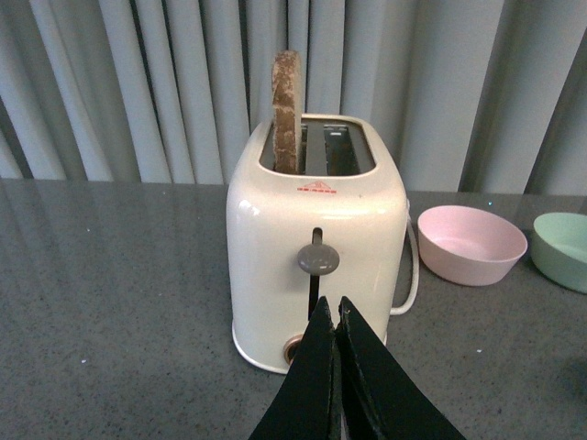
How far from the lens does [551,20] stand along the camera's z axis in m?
0.46

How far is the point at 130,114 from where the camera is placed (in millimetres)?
557

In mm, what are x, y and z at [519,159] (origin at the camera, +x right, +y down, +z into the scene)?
(360, -104, 577)

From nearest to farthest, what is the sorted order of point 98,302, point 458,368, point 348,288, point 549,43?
point 348,288
point 458,368
point 98,302
point 549,43

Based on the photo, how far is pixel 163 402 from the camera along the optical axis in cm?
27.8

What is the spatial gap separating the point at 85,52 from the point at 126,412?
1.622ft

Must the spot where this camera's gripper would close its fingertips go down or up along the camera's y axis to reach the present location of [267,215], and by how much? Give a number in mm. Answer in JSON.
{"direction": "up", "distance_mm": 27}

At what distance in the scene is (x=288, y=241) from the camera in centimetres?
22.4

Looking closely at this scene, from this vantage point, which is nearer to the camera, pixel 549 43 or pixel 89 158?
pixel 549 43

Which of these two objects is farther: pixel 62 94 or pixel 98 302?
pixel 62 94

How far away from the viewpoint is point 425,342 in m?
0.33

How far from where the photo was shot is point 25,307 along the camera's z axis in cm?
36.5

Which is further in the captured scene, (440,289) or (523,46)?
(523,46)

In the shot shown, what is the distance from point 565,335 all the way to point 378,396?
0.38m

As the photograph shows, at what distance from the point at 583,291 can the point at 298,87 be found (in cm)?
37.6

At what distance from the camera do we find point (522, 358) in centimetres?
32.0

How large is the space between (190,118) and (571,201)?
63.1 centimetres

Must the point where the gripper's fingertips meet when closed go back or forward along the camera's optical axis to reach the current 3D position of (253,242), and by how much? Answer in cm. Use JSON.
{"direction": "forward", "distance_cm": 12.9}

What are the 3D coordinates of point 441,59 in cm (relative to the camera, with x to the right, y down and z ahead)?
(20.5, -23.0, 50.1)

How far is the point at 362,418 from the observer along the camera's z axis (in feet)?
0.23

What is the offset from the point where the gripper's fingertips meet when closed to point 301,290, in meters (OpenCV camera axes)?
(-0.004, 0.021, 0.139)

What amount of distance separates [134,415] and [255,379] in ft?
0.30

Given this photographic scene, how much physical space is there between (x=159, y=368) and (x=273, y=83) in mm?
248

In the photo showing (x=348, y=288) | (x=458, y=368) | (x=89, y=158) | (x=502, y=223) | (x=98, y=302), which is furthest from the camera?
(x=89, y=158)

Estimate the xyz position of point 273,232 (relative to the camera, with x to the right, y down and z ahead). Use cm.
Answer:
(-1.2, 0.4, 22.4)

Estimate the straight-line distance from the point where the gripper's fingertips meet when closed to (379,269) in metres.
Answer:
0.15

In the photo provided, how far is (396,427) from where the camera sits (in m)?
0.06
